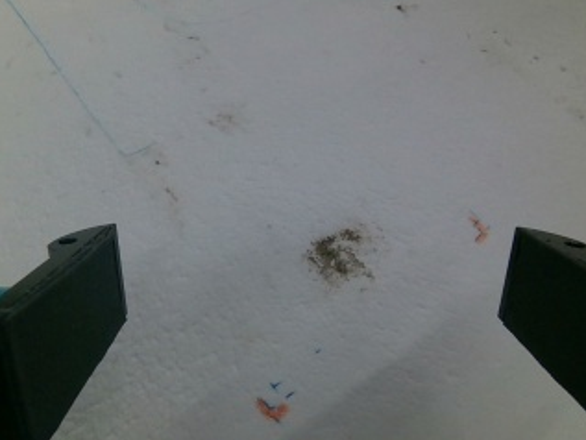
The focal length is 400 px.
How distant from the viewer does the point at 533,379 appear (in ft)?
0.414

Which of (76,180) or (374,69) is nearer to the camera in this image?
(76,180)

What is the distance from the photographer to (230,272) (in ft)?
0.425

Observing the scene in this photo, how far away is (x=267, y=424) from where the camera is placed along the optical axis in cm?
10.9

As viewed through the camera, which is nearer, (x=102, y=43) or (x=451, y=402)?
(x=451, y=402)

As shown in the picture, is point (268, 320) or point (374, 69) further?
point (374, 69)

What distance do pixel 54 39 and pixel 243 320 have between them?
0.156 m

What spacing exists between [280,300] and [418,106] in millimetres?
112

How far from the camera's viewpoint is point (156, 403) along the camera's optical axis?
10.8 cm

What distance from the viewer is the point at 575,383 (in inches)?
3.06

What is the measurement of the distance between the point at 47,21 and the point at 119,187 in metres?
0.107

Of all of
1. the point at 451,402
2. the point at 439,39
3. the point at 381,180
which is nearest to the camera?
the point at 451,402

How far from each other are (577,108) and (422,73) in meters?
0.075

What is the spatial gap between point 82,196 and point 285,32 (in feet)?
0.417

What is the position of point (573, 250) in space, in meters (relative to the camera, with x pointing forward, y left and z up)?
(0.082, -0.056, -0.006)

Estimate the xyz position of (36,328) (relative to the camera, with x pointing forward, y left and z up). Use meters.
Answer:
(0.060, 0.040, -0.017)

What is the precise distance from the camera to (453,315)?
13.3 cm

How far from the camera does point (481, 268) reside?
14.4 cm

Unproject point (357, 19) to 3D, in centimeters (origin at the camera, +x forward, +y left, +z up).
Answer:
(21.2, -3.4, 10.6)

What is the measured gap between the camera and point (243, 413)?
0.360ft

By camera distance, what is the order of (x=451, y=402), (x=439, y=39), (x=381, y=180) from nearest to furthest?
1. (x=451, y=402)
2. (x=381, y=180)
3. (x=439, y=39)

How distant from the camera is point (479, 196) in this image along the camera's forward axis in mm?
160

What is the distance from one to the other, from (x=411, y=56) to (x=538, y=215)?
0.097 metres
